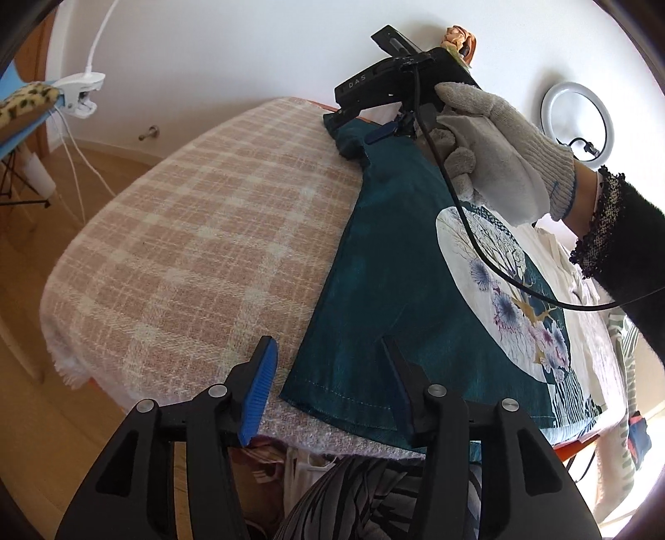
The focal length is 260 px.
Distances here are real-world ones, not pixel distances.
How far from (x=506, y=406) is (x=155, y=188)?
10.14 inches

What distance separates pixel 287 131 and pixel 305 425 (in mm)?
346

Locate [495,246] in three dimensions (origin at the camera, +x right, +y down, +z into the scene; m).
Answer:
(0.229, -0.041, 0.293)

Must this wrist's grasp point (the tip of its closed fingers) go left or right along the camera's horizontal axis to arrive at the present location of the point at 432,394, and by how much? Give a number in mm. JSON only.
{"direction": "right", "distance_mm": 33}

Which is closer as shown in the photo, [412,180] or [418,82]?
[418,82]

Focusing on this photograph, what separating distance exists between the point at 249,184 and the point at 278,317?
0.129 metres

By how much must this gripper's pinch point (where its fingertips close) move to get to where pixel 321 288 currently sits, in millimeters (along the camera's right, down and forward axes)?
(-3, -27, 29)

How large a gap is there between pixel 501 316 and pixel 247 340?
219mm

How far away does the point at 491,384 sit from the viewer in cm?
14.7

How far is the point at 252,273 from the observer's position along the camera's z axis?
14.9 centimetres

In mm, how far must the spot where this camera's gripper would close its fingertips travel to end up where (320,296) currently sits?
32

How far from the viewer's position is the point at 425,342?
0.154 metres

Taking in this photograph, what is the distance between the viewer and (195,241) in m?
0.151

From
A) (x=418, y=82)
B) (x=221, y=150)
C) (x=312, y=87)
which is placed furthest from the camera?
(x=312, y=87)

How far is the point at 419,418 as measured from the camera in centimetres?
6.3

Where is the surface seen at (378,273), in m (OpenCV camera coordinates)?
(0.036, -0.002, 0.179)

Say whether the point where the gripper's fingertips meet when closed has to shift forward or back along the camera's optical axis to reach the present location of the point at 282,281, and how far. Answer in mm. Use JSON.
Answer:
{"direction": "forward", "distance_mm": 23}

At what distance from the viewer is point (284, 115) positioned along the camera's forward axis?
360mm

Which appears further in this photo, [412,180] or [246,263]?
[412,180]

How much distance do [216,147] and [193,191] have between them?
0.299 feet

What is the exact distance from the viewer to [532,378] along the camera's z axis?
163 millimetres

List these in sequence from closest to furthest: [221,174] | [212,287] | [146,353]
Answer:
[146,353]
[212,287]
[221,174]

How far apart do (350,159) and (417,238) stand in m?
0.144

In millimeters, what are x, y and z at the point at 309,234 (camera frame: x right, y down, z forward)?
(-14, -31, 187)

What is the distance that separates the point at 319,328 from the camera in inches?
5.37

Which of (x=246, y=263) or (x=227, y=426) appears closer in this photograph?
(x=227, y=426)

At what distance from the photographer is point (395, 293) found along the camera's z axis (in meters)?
0.173
